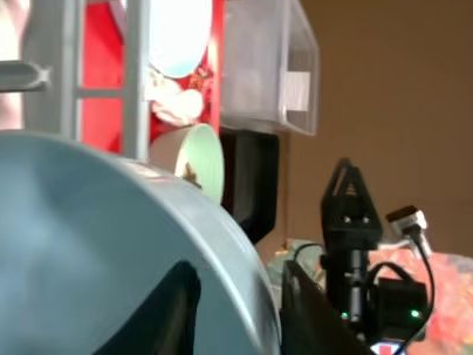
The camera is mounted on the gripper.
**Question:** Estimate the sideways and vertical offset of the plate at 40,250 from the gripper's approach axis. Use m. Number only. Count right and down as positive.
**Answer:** [-0.078, 0.031]

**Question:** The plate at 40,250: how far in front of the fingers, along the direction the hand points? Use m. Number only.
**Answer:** 0.046

